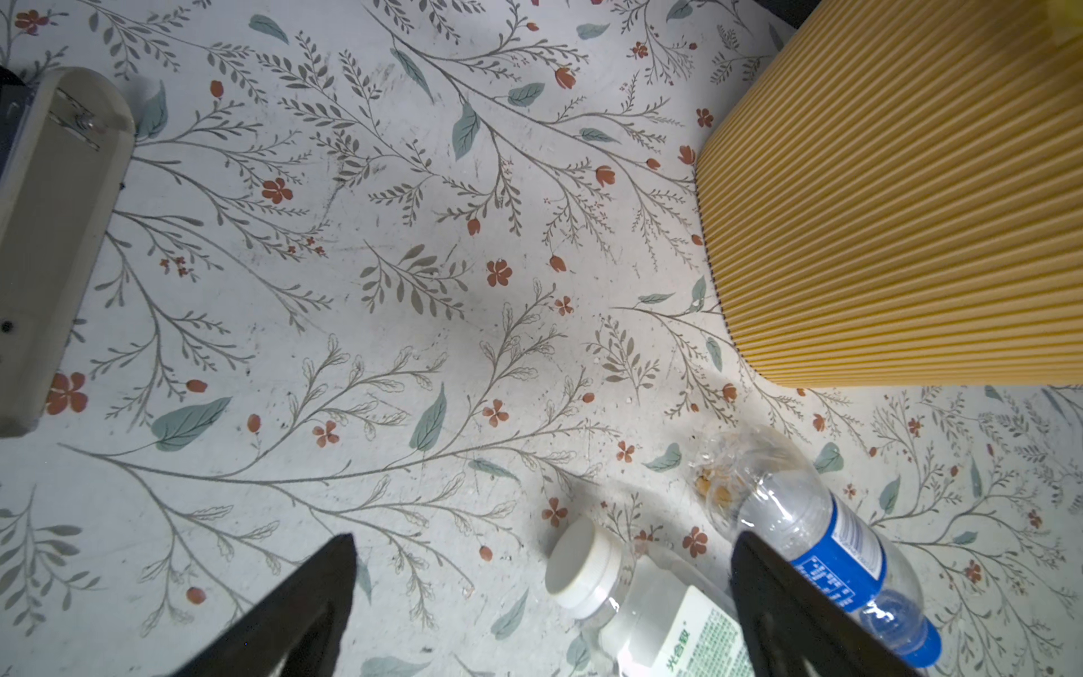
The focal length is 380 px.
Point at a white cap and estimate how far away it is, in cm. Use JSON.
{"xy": [584, 560], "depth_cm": 17.7}
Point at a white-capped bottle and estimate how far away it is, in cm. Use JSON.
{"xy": [660, 626], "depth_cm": 17.7}
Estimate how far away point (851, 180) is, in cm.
17.3
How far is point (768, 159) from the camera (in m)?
0.218
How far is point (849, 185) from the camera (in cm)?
17.4
